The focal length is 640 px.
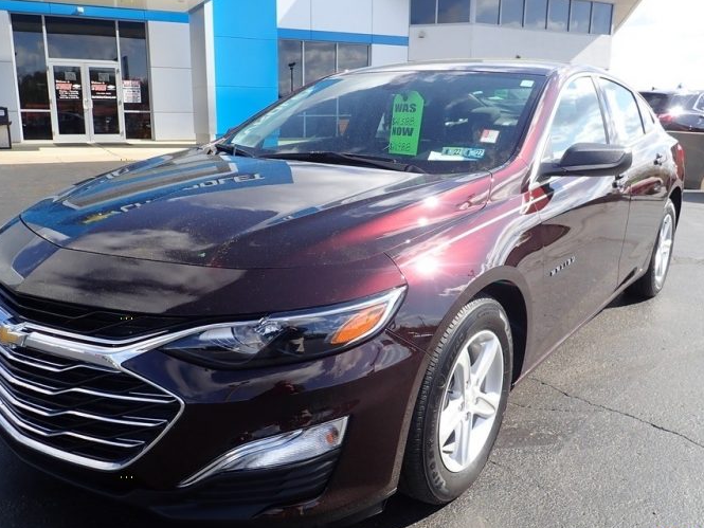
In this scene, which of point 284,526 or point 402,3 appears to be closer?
point 284,526

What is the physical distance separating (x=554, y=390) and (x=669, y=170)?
7.69 feet

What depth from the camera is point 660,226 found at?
4.80 meters

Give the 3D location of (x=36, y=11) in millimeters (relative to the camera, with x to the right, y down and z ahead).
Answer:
(-9170, -7352, 18279)

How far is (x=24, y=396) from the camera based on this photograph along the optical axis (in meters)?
2.01

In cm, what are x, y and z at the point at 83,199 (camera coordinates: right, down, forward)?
(-110, -26, 259)

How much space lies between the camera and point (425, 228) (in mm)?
2238

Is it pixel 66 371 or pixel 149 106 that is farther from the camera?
pixel 149 106

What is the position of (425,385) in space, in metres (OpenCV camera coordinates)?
(0.23, 0.39, 2.06)

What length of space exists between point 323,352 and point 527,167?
151cm

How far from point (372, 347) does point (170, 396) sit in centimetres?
59

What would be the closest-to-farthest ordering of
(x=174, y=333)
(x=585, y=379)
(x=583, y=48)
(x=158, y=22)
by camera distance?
(x=174, y=333) → (x=585, y=379) → (x=158, y=22) → (x=583, y=48)

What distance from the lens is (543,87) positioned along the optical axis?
10.6 ft

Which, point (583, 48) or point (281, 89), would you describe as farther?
point (583, 48)

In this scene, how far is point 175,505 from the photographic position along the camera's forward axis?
1818 millimetres

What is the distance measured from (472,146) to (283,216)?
1.16 meters

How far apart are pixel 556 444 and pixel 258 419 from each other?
1.70 metres

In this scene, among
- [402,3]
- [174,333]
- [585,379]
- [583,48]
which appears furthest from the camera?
[583,48]

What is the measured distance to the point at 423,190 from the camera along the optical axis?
2.50 metres

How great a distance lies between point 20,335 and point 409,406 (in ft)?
4.01

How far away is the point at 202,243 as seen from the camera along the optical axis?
2031 millimetres

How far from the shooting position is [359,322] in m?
1.88

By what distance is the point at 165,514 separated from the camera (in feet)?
5.96
